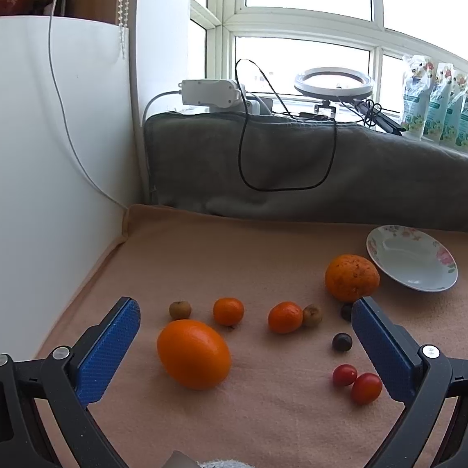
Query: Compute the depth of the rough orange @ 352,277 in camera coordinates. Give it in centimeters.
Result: 29.0
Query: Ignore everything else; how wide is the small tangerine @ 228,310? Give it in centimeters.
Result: 3.7
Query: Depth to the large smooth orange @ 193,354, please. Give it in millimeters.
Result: 198
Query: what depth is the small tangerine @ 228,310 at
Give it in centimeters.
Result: 27.9
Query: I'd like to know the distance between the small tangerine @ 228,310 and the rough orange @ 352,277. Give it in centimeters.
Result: 15.7
